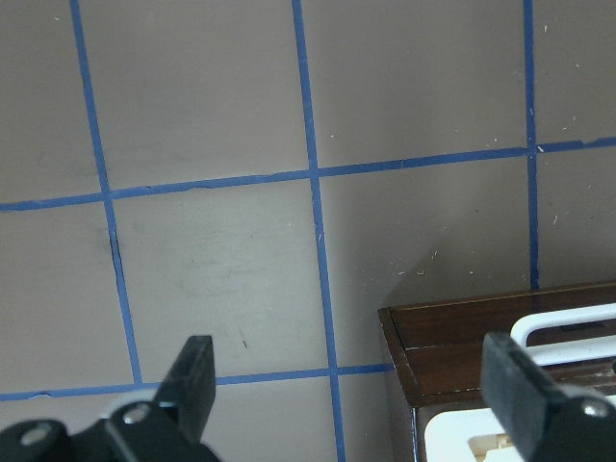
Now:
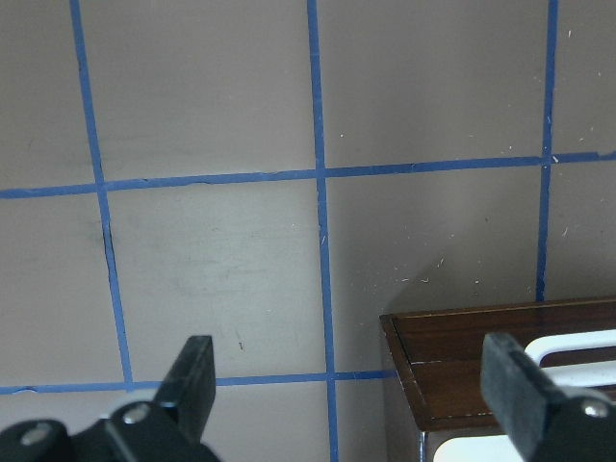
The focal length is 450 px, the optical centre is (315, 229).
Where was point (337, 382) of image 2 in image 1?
[340, 377]
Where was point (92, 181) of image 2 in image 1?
[99, 190]
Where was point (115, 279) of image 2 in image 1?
[123, 283]
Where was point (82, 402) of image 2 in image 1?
[94, 405]
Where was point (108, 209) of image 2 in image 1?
[114, 216]
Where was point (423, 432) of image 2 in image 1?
[413, 408]
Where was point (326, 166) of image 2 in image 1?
[319, 166]
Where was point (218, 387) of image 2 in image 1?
[221, 386]
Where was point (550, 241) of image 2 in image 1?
[540, 229]
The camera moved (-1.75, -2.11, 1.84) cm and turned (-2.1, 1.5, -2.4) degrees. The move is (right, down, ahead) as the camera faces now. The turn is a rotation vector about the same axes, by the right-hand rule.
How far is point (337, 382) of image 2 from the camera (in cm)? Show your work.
In image 1: (340, 377)
Lens distortion: small
Corrected for the turn = (340, 377) rotated by (2.1, -1.5, 2.4) degrees = (322, 359)
Disparity in y = 359 - 382 = -23 px
Pixels from centre = 359 - 229 = 130 px
Depth = (focal length × move down - pixels from centre × move ahead) / disparity = (450 × (-2.11) - 130 × 1.84) / (-23) = (-949.5 - 239.2) / (-23) = -1188.7 / (-23) = 51.7 cm
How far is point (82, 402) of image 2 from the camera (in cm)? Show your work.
In image 1: (94, 405)
Lens distortion: small
Corrected for the turn = (94, 405) rotated by (2.1, -1.5, 2.4) degrees = (75, 379)
Disparity in y = 379 - 402 = -23 px
Pixels from centre = 379 - 229 = 150 px
Depth = (focal length × move down - pixels from centre × move ahead) / disparity = (450 × (-2.11) - 150 × 1.84) / (-23) = (-949.5 - 276) / (-23) = -1225.5 / (-23) = 53.3 cm
